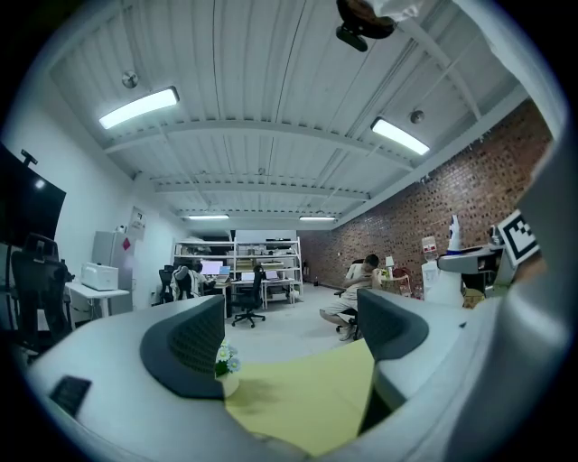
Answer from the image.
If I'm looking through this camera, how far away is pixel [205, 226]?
~424.0 cm
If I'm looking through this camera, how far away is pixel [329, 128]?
~162.9 cm
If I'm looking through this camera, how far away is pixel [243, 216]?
~408.8 cm
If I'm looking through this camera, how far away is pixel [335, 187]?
~309.8 cm
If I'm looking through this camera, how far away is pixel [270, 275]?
~341.7 cm
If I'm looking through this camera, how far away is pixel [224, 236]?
~530.4 cm
